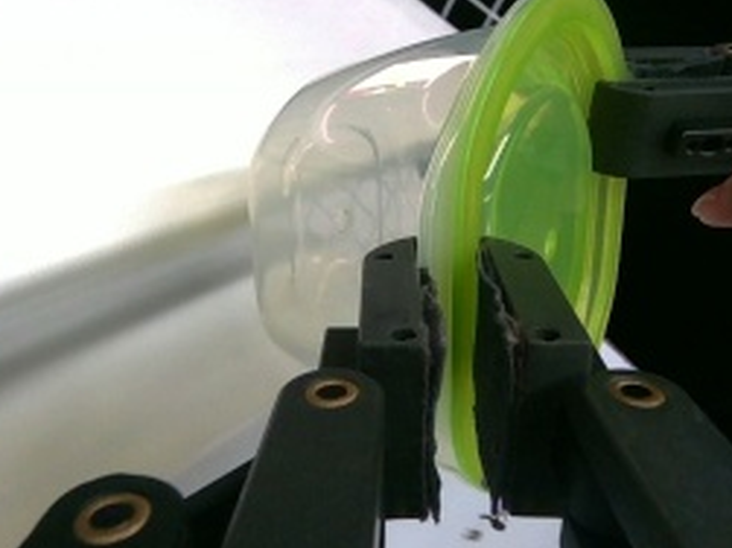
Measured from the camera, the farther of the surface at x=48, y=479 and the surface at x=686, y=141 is the surface at x=48, y=479.
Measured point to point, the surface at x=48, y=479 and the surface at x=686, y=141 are 0.287 metres apart.
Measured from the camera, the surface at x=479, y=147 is 0.102 metres away.
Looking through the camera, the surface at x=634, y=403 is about 0.067 metres away.
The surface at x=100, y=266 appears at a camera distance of 0.370 metres.
